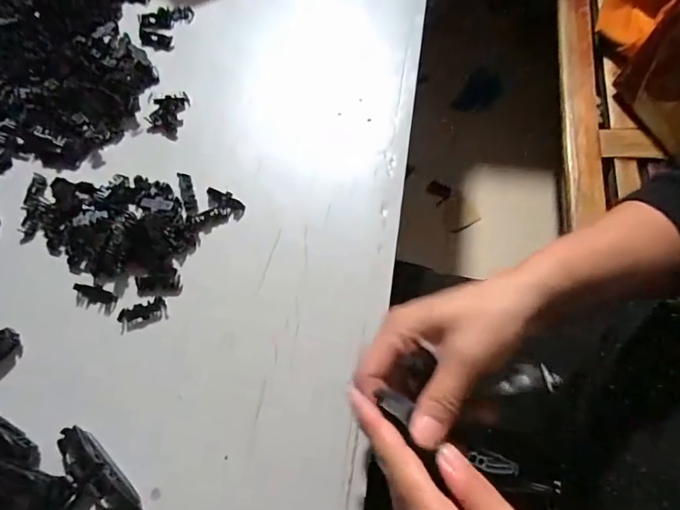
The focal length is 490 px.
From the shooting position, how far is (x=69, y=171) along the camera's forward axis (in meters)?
0.422

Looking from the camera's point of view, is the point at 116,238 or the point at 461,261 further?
the point at 461,261

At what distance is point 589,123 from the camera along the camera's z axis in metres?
0.731

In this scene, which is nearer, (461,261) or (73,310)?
(73,310)

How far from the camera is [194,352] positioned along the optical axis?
353mm

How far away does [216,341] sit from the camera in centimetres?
35.6

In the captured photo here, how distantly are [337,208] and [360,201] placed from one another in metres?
0.020

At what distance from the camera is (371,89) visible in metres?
0.446

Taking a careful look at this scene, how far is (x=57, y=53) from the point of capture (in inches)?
18.09

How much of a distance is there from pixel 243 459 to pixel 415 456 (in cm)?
13.5

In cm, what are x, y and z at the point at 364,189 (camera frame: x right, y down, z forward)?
(2.0, -5.4, 40.6)

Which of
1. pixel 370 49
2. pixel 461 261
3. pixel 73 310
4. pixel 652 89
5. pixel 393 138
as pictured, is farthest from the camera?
pixel 461 261

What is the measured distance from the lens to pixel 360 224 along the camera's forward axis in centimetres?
39.1

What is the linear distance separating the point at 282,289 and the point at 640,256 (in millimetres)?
240

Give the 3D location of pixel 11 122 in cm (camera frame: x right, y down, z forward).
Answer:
(-29.3, -11.8, 43.5)

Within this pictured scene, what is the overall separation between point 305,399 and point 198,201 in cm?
18.1

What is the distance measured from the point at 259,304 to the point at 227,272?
0.036 metres

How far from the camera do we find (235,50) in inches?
19.02

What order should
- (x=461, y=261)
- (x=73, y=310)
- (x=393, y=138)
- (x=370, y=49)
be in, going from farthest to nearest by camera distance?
(x=461, y=261)
(x=370, y=49)
(x=393, y=138)
(x=73, y=310)

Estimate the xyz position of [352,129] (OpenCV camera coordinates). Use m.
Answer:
(0.011, -0.110, 0.431)

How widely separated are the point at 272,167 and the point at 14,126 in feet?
0.769

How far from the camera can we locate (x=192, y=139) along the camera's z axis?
0.437 meters

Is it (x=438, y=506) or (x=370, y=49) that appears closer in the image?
(x=438, y=506)
